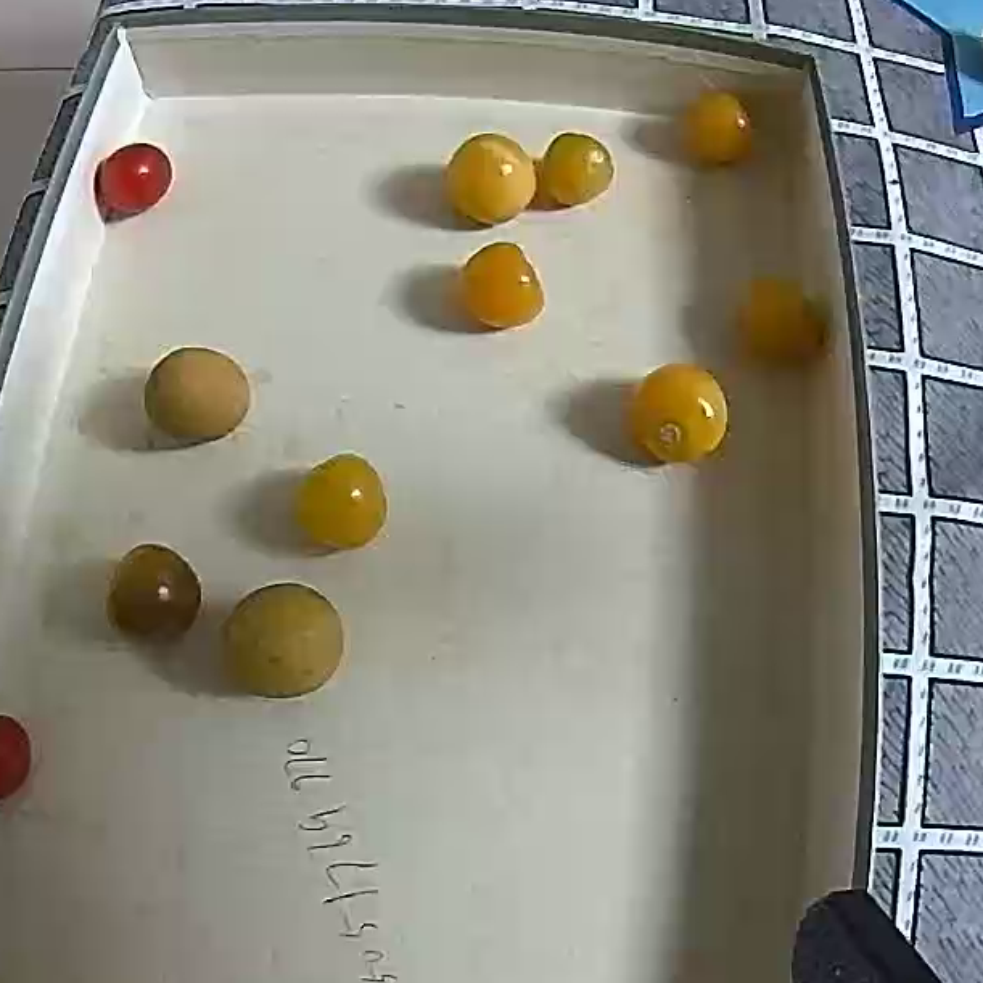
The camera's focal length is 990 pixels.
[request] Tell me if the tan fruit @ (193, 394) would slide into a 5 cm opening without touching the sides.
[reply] Yes.
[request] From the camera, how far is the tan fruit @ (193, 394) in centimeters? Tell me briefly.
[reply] 23.1 cm, roughly.
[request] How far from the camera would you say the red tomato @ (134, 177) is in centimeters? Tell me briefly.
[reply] Its depth is about 25.8 cm.
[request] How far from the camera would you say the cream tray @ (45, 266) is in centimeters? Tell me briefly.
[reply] Somewhere near 24.3 cm.
